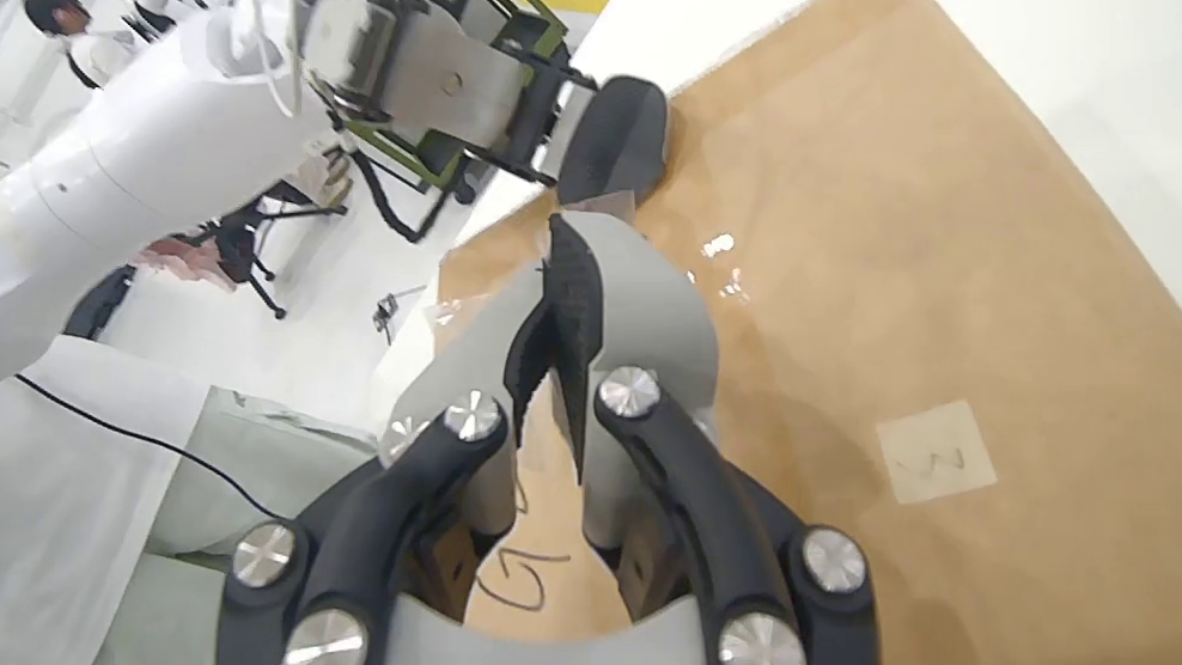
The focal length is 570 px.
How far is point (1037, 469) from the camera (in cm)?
10.7
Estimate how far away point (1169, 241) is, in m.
0.223
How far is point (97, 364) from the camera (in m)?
0.631
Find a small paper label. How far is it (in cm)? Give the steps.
Pixel: (936, 452)
Endpoints: (888, 469), (982, 440)
Size in pixels = √((982 − 888)² + (469 − 440)²) = 98 px
Actual size ≈ 2.0 cm
Distance from the camera = focal length × actual size / size in pixels = 570 × 2.0 / 98 = 11.6 cm
